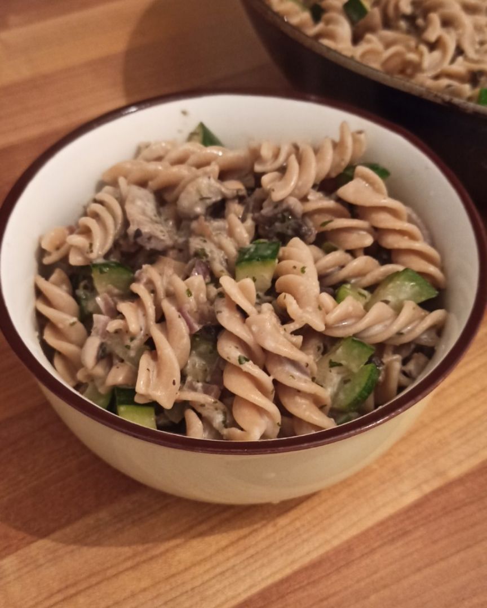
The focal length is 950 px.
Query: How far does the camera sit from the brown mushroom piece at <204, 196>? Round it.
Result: 29 centimetres.
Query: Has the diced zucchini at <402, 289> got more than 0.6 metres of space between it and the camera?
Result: Nope.
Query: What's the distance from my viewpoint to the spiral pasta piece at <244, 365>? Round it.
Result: 25 centimetres.
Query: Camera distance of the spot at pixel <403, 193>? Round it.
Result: 31 centimetres.
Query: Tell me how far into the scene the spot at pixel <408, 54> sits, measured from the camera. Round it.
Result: 34 centimetres.
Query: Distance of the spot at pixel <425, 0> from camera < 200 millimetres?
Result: Nope.
